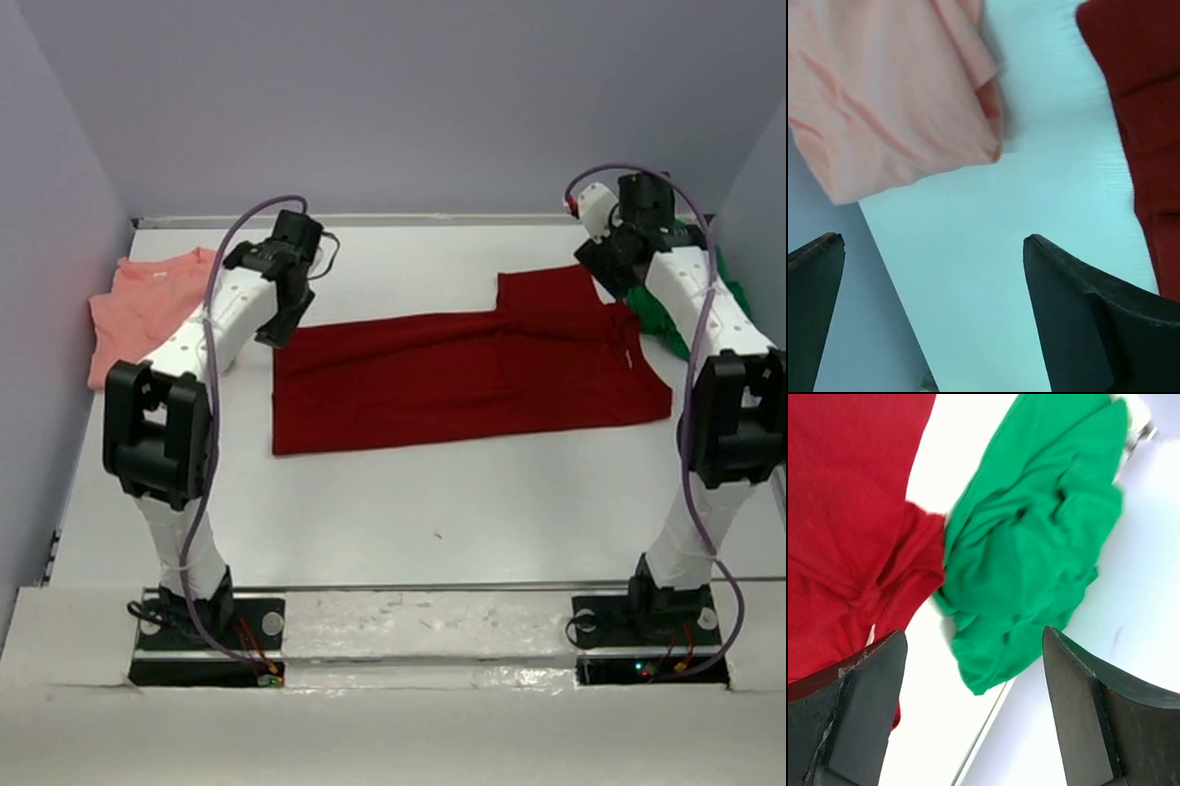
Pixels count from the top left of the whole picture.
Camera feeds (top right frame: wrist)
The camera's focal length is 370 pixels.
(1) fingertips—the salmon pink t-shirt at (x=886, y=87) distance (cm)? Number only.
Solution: 15.8
